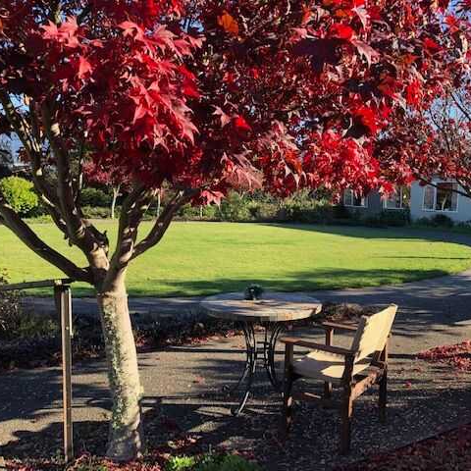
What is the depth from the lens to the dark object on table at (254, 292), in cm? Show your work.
Opposite edges: (244, 291), (264, 291)
Actual size parallel to the image plane ≈ 17.4 cm
Size in pixels = 264 - 244 = 20 px
Focal length ≈ 570 px
Distance from the camera = focal length · actual size / size in pixels = 570 · 17.4 / 20 = 495.9 cm
